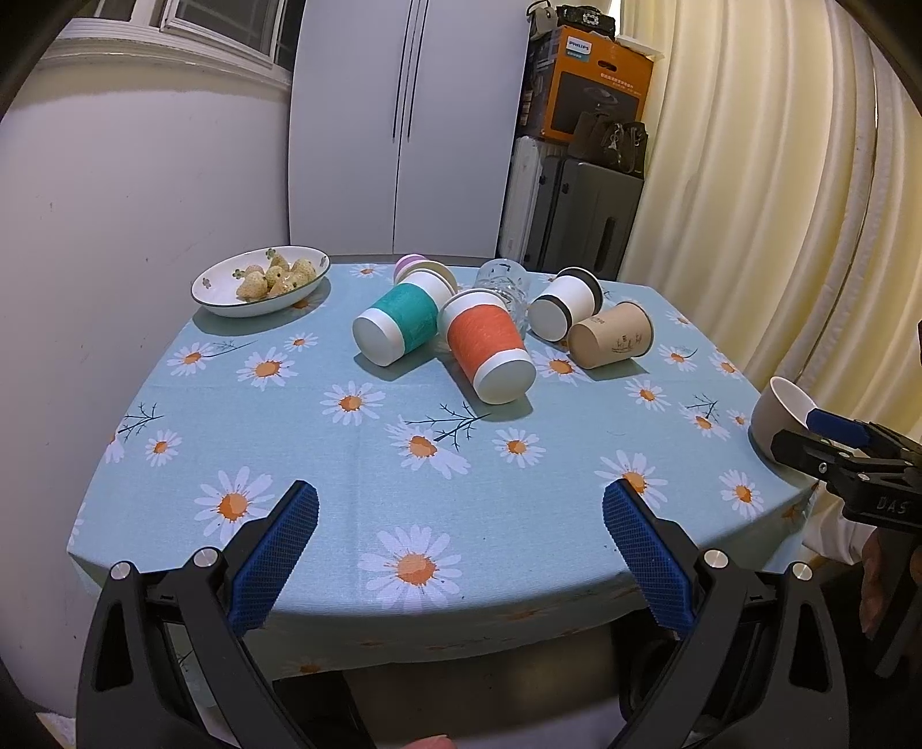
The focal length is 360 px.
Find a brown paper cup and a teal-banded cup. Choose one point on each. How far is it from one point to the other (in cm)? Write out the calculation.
Brown paper cup: pixel (619, 334), depth ≈ 35.3 cm
Teal-banded cup: pixel (401, 321), depth ≈ 31.4 cm
Gap in the image plane ≈ 22.3 cm
Depth gap = 35.3 - 31.4 = 3.9 cm
Straight-line distance = √(gap in the image plane² + depth gap²) = √(22.3² + 3.9²) = 22.6 cm
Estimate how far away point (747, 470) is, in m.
0.278
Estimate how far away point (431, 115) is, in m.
1.193
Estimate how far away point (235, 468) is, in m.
0.223
